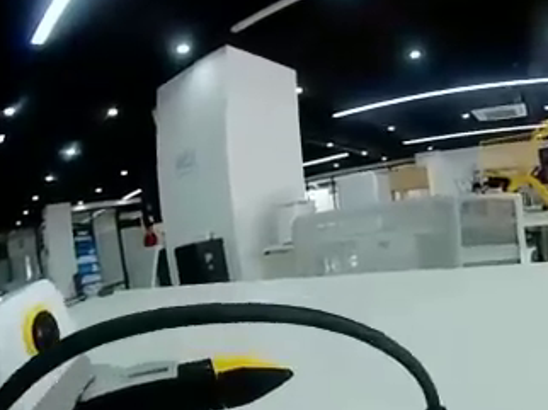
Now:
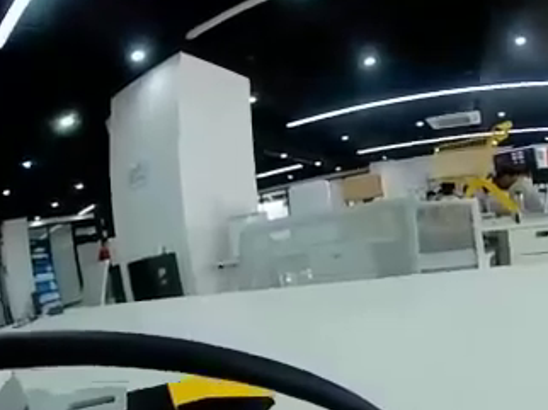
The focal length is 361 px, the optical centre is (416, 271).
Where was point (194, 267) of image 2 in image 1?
[241, 253]
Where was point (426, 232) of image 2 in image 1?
[469, 225]
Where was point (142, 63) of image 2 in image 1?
[187, 56]
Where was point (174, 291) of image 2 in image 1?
[220, 276]
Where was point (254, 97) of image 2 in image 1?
[300, 88]
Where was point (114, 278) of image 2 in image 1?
[160, 262]
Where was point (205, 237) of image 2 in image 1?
[251, 224]
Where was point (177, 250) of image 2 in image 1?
[225, 236]
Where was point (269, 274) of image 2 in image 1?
[315, 261]
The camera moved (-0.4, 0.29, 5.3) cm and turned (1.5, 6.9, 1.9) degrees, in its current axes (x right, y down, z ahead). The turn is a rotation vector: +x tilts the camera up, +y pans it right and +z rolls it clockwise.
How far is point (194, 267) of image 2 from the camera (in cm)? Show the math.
In image 1: (241, 253)
Lens distortion: too large to triangulate
Depth: about 232.0 cm
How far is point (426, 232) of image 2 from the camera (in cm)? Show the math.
In image 1: (469, 225)
Lens distortion: small
With the camera's turn undone = (469, 225) rotated by (-1.5, -6.9, -1.9) degrees = (424, 234)
Disparity in x = 424 - 426 = -2 px, too small to triangulate
Depth: about 199.4 cm
